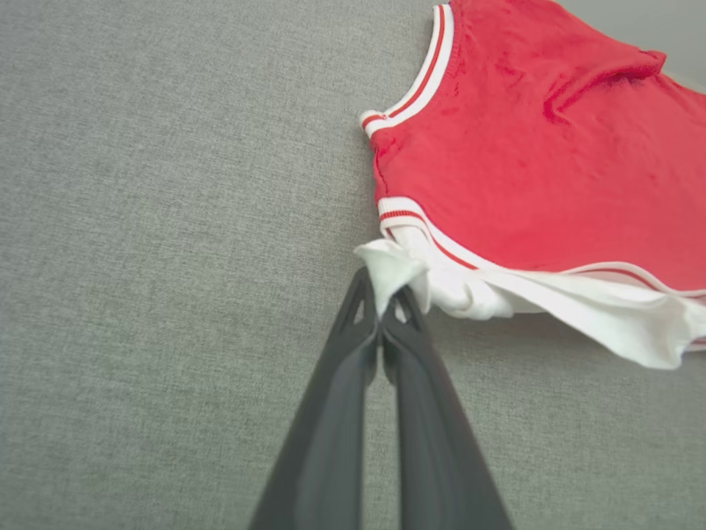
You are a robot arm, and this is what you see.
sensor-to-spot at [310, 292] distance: 16 centimeters
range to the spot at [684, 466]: 18 centimeters
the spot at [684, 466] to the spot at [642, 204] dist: 16 centimeters
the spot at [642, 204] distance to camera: 23 centimeters
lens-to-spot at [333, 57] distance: 22 centimeters
